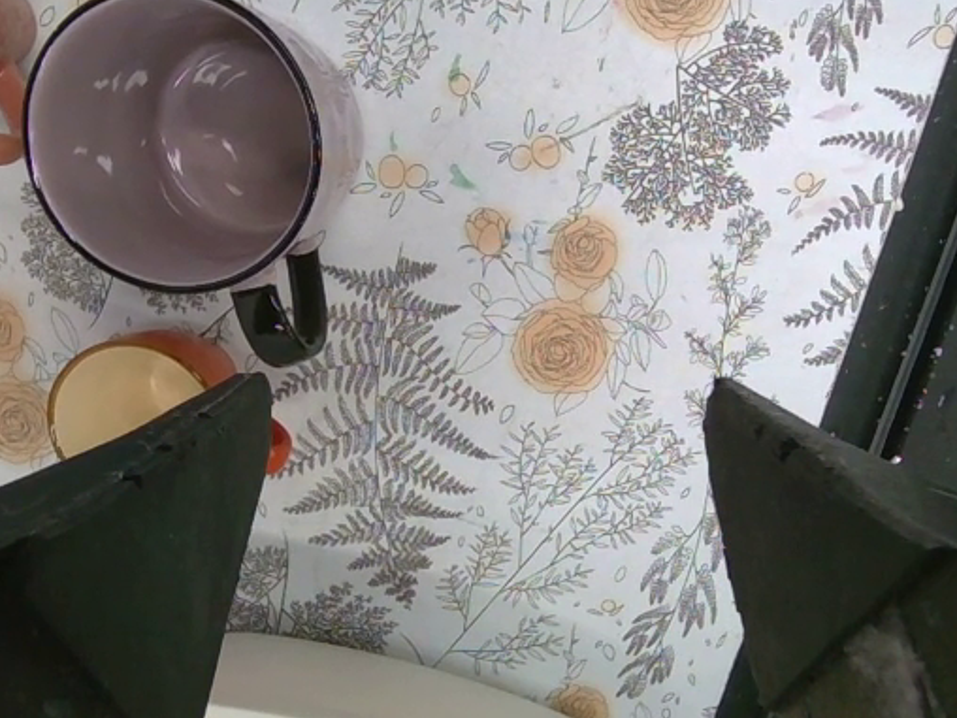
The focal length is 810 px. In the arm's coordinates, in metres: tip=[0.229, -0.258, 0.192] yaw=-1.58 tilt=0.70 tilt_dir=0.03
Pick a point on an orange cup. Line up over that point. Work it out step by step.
Orange cup: pixel (147, 370)
Where the gripper would land: (501, 261)
Offset right in the image ~ -0.123 m
Offset up in the image ~ -0.032 m
Image right, in the arm's axes = (cos(yaw), sin(yaw)) = (cos(-1.58), sin(-1.58)) = (-0.009, -1.000)
Image up, in the arm's axes = (-sin(yaw), cos(yaw)) = (1.000, -0.009)
Move = offset right * image right + offset up * image up = -0.123 * (-0.009, -1.000) + (-0.032) * (1.000, -0.009) = (-0.031, 0.123) m
Goal = tip + move = (0.229, -0.258) + (-0.031, 0.123) = (0.198, -0.135) m
Length of the move = sqrt((-0.031)**2 + 0.123**2) = 0.127 m
Lined up before moving (within 0.02 m)? 0.127 >= 0.02, so no
